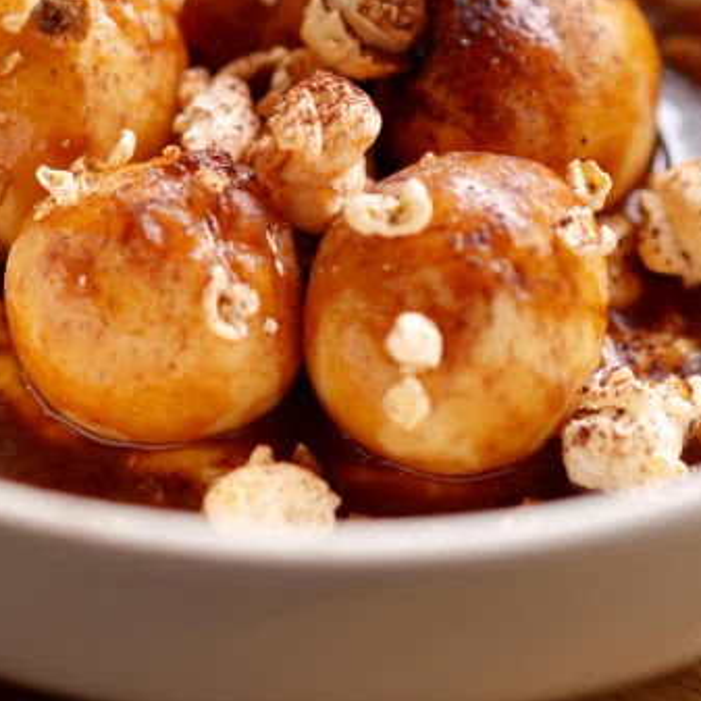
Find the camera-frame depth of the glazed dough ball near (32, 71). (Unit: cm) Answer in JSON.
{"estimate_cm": 29.9}
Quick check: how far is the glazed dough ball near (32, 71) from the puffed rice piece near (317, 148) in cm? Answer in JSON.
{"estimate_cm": 3.8}
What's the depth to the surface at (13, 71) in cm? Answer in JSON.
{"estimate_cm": 29.9}
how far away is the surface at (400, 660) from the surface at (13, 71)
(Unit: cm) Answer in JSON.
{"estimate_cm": 9.3}
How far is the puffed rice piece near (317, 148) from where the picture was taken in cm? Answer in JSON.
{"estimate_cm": 28.2}
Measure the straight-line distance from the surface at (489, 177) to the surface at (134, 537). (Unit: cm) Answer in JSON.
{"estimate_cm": 6.9}
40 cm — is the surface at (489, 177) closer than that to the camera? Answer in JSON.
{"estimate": true}
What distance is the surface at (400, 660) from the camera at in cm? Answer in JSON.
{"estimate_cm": 23.7}
